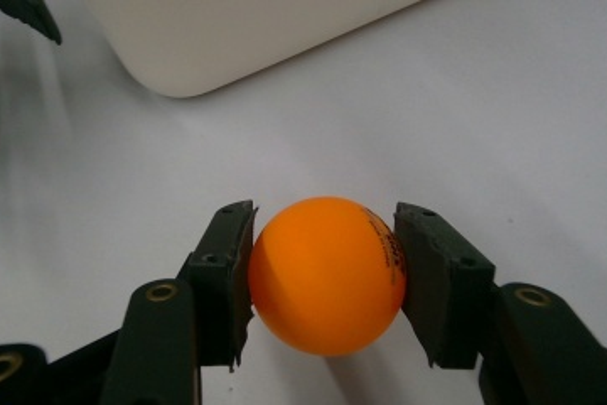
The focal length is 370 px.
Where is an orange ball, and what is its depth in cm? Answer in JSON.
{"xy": [326, 265], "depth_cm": 6.8}
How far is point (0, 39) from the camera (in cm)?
24.8
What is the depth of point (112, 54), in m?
0.23
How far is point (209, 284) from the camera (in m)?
0.06
